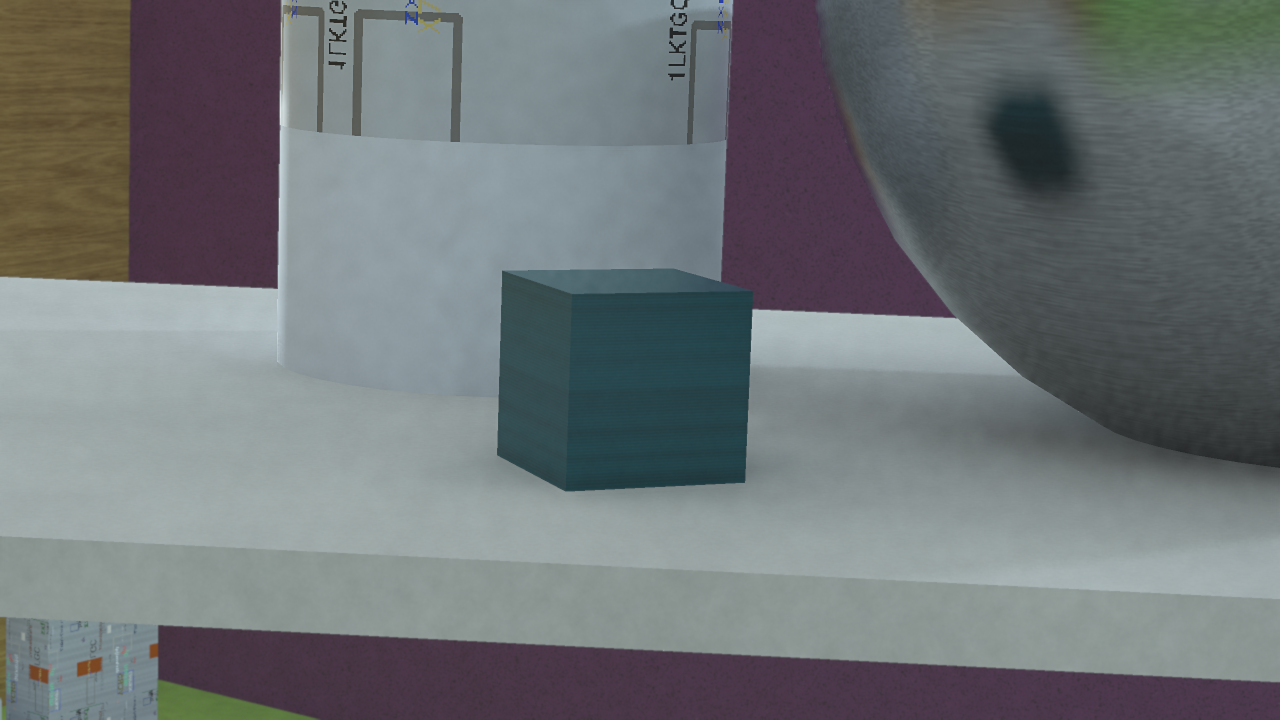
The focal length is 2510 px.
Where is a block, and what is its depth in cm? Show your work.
Pixel: (624, 377)
Opposite edges: (499, 377), (748, 384)
Size in the image = sqrt((748 - 499)**2 + (384 - 377)**2) = 249 px
Real size ~ 3.5 cm
Distance from the camera = focal length * real size / size in the image = 2510 * 3.5 / 249 = 35.3 cm
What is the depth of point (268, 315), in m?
0.48
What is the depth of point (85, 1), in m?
4.43
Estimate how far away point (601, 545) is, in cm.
29.4
